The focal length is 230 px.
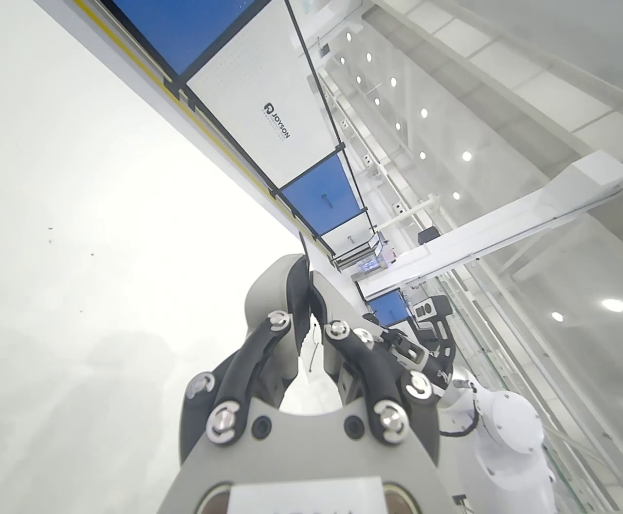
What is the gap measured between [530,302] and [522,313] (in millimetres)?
253

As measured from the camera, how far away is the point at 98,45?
119.8cm

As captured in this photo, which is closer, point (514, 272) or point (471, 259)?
point (471, 259)

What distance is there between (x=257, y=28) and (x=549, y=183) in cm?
350.4

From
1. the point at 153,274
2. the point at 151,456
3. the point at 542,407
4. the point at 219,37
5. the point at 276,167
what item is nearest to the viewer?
the point at 151,456

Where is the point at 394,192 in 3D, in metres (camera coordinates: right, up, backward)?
(2.102, 1.888, -5.226)

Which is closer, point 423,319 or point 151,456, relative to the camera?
point 151,456

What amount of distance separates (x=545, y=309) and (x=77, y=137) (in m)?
5.419

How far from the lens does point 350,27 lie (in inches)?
167.14

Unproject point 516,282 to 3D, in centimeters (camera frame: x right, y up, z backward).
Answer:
(383.3, -18.9, -395.2)

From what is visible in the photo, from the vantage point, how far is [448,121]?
376.4 cm

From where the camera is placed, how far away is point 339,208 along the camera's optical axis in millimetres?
3026

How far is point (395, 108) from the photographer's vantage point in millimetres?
4778

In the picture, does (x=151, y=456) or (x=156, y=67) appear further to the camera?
(x=156, y=67)

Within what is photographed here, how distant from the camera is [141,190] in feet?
0.842

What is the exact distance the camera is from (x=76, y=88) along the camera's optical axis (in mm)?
232

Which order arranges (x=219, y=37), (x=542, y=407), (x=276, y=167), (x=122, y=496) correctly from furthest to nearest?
1. (x=542, y=407)
2. (x=276, y=167)
3. (x=219, y=37)
4. (x=122, y=496)

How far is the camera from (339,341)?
0.085m

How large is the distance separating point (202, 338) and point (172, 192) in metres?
0.206

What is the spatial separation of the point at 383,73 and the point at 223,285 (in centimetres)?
633.3

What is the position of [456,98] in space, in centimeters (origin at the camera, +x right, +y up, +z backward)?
(241.8, 279.4, -347.1)

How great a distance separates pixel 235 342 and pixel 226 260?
133 mm

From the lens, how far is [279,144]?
2178 mm
